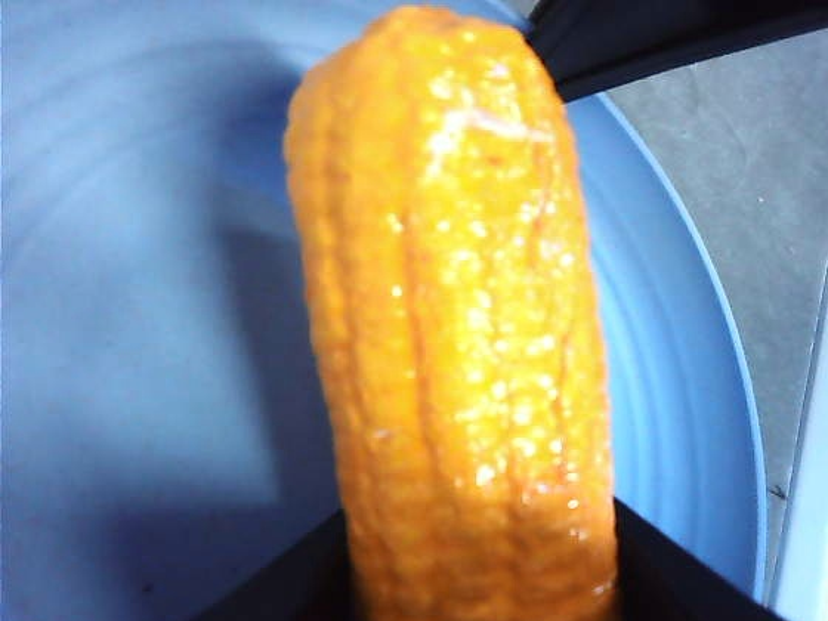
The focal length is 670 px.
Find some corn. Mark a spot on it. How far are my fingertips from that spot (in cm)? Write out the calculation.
Where the fingertips would meet: pixel (489, 517), depth ≈ 12.3 cm
Corn: pixel (460, 385), depth ≈ 9.4 cm
Forward = object depth - fingertip depth = 9.4 - 12.3 = -2.9 cm
Right of the fingertips ≈ -0.4 cm
Down from the fingertips ≈ -2.6 cm
Straight-line distance = √(forward² + right² + down²) = √((-2.9)² + (-0.4)² + (-2.6)²) = 3.9 cm
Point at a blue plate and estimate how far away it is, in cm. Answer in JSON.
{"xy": [135, 371], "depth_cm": 15.1}
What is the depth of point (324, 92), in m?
0.099
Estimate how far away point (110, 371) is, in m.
0.148
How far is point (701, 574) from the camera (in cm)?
9.1
